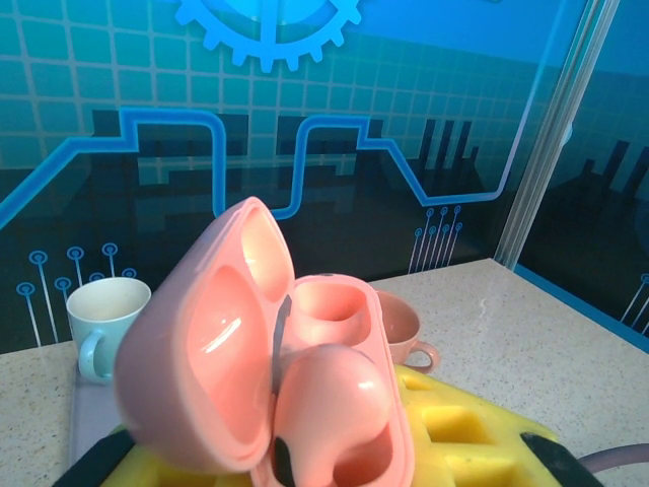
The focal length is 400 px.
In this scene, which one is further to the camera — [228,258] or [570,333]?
[570,333]

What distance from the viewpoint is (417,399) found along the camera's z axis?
69mm

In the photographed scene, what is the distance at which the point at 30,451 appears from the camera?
0.375 m

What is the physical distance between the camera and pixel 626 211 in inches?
27.79

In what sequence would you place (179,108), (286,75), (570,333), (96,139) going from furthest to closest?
(570,333) → (286,75) → (179,108) → (96,139)

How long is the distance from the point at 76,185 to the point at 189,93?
16.3 cm

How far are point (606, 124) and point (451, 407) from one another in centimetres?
85.2

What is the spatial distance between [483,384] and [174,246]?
45.7 centimetres

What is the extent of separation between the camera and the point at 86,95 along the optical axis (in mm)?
408

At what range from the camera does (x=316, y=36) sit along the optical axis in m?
0.498

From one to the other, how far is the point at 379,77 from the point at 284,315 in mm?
559

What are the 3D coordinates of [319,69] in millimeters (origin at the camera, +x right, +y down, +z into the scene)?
(-6, -229, 520)

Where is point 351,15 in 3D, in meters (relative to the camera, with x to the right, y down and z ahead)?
(0.035, -0.294, 0.508)

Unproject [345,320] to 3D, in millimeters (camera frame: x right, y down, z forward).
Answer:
(5, 17, 88)

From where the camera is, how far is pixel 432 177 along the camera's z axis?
0.709 metres

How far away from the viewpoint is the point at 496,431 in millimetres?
61

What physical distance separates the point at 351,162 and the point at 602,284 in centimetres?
55.5

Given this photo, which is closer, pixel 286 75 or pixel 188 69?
pixel 188 69

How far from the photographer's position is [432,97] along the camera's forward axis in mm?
630

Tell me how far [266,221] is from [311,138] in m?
0.495

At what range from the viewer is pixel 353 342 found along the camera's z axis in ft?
0.249

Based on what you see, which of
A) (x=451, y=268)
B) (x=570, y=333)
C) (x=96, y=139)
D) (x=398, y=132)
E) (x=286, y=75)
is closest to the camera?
(x=96, y=139)
